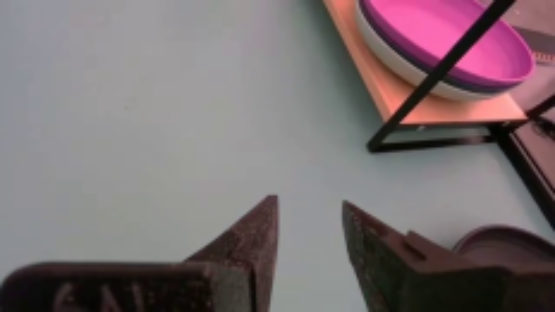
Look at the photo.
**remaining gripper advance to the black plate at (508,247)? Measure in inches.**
4.4 in

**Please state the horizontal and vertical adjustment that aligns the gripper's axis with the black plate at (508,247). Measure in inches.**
7.7 in right and 4.3 in down

